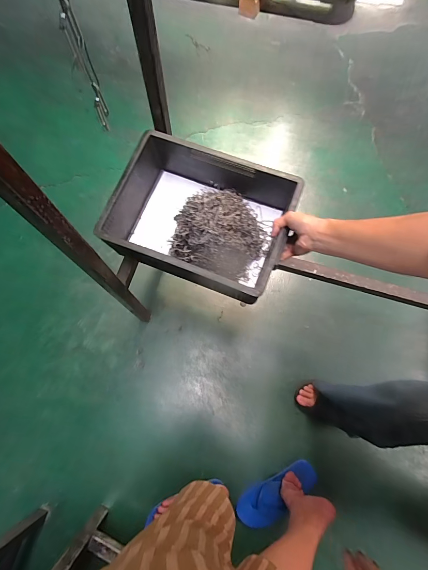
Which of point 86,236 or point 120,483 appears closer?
point 120,483

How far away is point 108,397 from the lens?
3.086 feet

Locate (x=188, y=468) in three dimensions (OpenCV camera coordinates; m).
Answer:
(-0.074, 0.543, 0.886)

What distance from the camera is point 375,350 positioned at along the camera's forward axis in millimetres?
1033

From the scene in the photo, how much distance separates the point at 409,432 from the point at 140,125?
4.644 feet

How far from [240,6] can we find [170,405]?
1.84 meters

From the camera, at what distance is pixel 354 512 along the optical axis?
836 mm

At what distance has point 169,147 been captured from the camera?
615 mm

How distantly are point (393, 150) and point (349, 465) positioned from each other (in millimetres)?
1202

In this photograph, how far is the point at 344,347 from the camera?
1028mm

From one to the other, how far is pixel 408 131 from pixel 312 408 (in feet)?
3.97

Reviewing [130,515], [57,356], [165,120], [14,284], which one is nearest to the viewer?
[165,120]

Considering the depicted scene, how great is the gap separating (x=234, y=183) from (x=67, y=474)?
0.95 meters

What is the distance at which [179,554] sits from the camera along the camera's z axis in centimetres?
29.1

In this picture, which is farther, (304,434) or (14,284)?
(14,284)

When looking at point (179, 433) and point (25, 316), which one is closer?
point (179, 433)

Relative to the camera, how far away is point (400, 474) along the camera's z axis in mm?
888

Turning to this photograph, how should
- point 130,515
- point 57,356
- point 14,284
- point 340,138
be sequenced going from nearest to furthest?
point 130,515 → point 57,356 → point 14,284 → point 340,138

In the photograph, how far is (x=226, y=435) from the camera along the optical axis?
92.1 cm

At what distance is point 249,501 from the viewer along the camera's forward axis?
0.83 metres

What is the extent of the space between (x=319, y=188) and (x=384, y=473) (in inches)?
38.68

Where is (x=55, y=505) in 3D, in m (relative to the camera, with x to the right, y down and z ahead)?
(-0.455, 0.633, 0.859)

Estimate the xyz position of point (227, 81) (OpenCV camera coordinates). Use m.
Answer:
(0.063, -0.940, 1.383)
